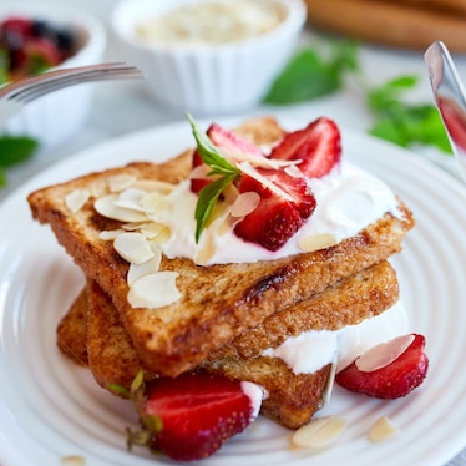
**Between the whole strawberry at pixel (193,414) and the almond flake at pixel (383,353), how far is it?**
Approximately 0.070 metres.

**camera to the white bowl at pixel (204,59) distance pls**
Approximately 0.631 metres.

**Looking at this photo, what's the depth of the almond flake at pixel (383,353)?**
Approximately 0.462 metres.

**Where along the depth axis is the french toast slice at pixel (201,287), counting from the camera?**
Approximately 0.459 metres.

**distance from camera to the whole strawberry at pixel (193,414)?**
Approximately 0.431 metres.

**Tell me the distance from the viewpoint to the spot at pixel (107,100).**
Approximately 0.681 metres.

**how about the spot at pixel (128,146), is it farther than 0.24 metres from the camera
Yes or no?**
Yes.

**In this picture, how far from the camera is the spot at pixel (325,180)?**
Approximately 0.481 metres.

